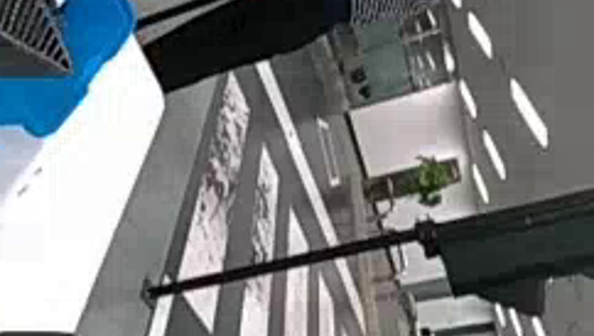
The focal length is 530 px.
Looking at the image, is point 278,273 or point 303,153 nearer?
point 278,273

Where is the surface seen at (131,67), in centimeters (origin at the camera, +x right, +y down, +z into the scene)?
(-26.7, -16.1, 84.7)

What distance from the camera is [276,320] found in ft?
12.050

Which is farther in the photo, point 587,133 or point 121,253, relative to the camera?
point 587,133

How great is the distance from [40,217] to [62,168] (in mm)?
79

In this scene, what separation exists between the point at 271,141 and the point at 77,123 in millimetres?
4231

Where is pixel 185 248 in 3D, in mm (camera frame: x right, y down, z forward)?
(-558, 403, 2593)

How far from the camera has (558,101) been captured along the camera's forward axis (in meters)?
4.698

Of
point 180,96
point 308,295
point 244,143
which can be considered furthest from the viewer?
point 308,295

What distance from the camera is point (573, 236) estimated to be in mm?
1823

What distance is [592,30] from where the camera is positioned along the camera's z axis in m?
3.943

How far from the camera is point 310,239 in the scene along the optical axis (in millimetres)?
5371

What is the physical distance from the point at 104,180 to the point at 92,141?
0.174 feet

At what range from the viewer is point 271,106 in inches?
206.55

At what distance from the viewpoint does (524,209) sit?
1.892 metres

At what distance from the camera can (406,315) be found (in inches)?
325.70

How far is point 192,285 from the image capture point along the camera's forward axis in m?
2.074

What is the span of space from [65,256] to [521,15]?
17.158 feet

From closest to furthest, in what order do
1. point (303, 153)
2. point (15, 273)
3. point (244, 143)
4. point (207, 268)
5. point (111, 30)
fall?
1. point (15, 273)
2. point (111, 30)
3. point (207, 268)
4. point (244, 143)
5. point (303, 153)

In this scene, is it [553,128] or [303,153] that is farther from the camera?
[303,153]

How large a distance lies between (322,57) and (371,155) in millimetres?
1591

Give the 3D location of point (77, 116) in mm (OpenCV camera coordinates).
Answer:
(-277, -65, 656)

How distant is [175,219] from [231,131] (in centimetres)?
136.8
